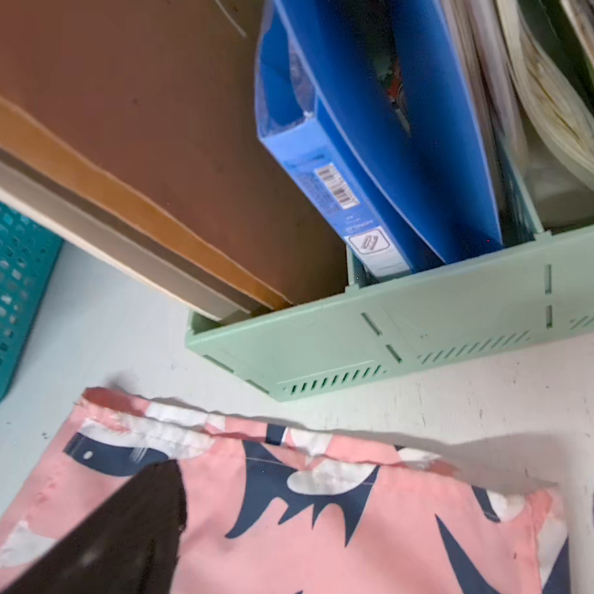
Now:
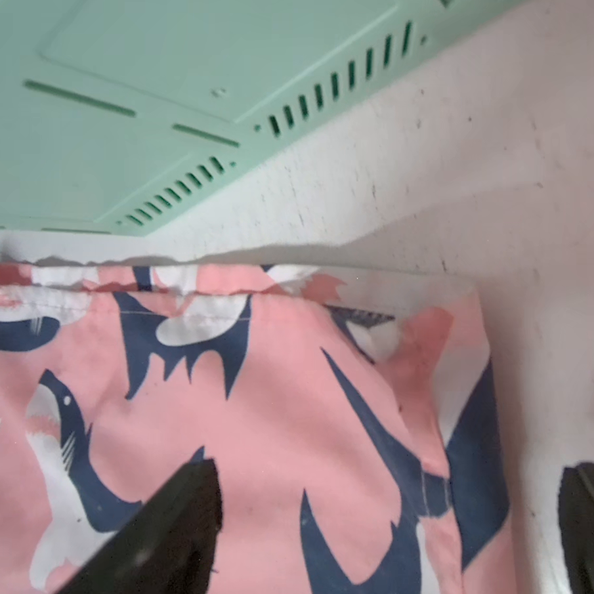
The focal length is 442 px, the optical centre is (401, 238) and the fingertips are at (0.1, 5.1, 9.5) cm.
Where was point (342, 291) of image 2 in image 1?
[457, 475]
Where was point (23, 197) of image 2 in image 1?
[257, 357]
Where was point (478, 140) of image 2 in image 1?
[552, 400]
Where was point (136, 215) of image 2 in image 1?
[298, 387]
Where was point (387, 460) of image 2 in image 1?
out of view
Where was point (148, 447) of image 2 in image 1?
[237, 587]
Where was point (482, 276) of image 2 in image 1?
[552, 485]
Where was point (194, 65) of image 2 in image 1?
[428, 323]
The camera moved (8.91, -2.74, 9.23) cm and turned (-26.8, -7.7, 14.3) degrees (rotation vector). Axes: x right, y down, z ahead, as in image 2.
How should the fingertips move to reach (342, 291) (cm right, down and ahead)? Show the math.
Match in image 1: (457, 475)
Lens distortion: small
With the camera's turn undone = (457, 475) rotated by (26.8, 7.7, -14.3) degrees = (537, 228)
Parallax in x = 537 − 342 = 195 px
Pixels from centre = 537 − 401 = 136 px
Depth = (focal length × move right − pixels from centre × move ahead) ÷ parallax = (442 × 8.91 − 136 × 9.23) ÷ 195 = (3938.22 − 1255.28) ÷ 195 = 2682.94 ÷ 195 = 13.8 cm
Right of the camera = (x − centre x) × depth ÷ focal length = (342 − 401) × 13.8 ÷ 442 = -1.8 cm
Down from the camera = (y − centre y) × depth ÷ focal length = (291 − 238) × 13.8 ÷ 442 = 1.7 cm
Offset = (right, down, depth) − fingertips = (-1.8, 1.7, 13.8) − (0.1, 5.1, 9.5) = (-1.9, -3.4, 4.3) cm
Between the fingers? no
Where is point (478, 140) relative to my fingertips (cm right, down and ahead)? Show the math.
Match in image 1: (552, 400)
Lens distortion: small
With the camera's turn undone = (552, 400) rotated by (26.8, 7.7, -14.3) degrees = (626, 141)
Parallax in x = 626 − 478 = 148 px
Pixels from centre = 626 − 401 = 225 px
Depth = (focal length × move right − pixels from centre × move ahead) ÷ parallax = (442 × 8.91 − 225 × 9.23) ÷ 148 = (3938.22 − 2076.75) ÷ 148 = 1861.47 ÷ 148 = 12.6 cm
Right of the camera ≈ 2.2 cm
Down from the camera ≈ -2.6 cm
Offset = (right, down, depth) − fingertips = (2.2, -2.6, 12.6) − (0.1, 5.1, 9.5) = (2.1, -7.7, 3.1) cm
Between the fingers? no
